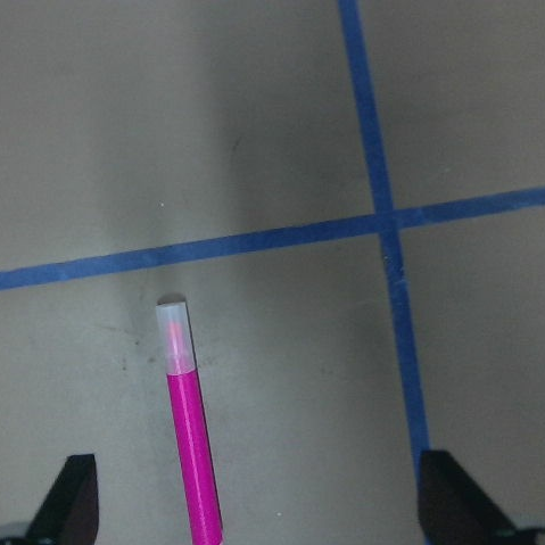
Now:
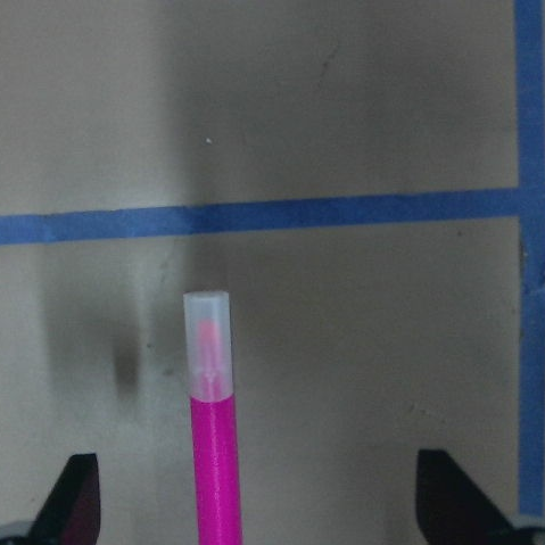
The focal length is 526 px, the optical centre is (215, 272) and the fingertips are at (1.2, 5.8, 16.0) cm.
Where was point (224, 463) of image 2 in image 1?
[193, 414]
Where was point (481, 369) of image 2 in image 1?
[367, 339]
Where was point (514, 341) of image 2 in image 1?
[388, 318]
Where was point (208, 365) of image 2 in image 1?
[175, 351]
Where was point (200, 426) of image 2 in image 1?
[174, 391]
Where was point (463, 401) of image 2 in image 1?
[358, 362]
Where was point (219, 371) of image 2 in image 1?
[182, 354]
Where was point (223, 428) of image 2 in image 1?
[190, 391]
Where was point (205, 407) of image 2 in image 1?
[175, 379]
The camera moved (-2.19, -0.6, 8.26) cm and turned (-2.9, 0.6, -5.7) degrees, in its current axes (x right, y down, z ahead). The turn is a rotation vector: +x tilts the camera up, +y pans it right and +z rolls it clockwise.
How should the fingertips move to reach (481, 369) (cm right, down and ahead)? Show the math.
Match in image 1: (367, 339)
Lens distortion: small
Without the rotation = (367, 339) rotated by (2.9, -0.6, 5.7) degrees = (354, 326)
Parallax in x = 354 - 481 = -127 px
Pixels from centre = 354 - 215 = 139 px
Depth = (focal length × move right - pixels from centre × move ahead) / parallax = (526 × (-2.19) - 139 × 8.26) / (-127) = (-1151.94 - 1148.14) / (-127) = -2300.08 / (-127) = 18.1 cm
Right of the camera = (x - centre x) × depth / focal length = (481 - 215) × 18.1 / 526 = 9.2 cm
Down from the camera = (y - centre y) × depth / focal length = (369 - 272) × 18.1 / 526 = 3.3 cm
Offset = (right, down, depth) - fingertips = (9.2, 3.3, 18.1) - (1.2, 5.8, 16.0) = (8.0, -2.5, 2.1) cm
Would the fingertips close on that exact spot? no
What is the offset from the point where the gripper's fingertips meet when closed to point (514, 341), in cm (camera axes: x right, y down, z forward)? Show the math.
Match in image 1: (388, 318)
Lens distortion: small
Without the rotation = (388, 318) rotated by (2.9, -0.6, 5.7) degrees = (377, 308)
Parallax in x = 377 - 514 = -137 px
Pixels from centre = 377 - 215 = 162 px
Depth = (focal length × move right - pixels from centre × move ahead) / parallax = (526 × (-2.19) - 162 × 8.26) / (-137) = (-1151.94 - 1338.12) / (-137) = -2490.06 / (-137) = 18.2 cm
Right of the camera = (x - centre x) × depth / focal length = (514 - 215) × 18.2 / 526 = 10.3 cm
Down from the camera = (y - centre y) × depth / focal length = (341 - 272) × 18.2 / 526 = 2.4 cm
Offset = (right, down, depth) - fingertips = (10.3, 2.4, 18.2) - (1.2, 5.8, 16.0) = (9.1, -3.4, 2.2) cm
Would the fingertips close on that exact spot? no
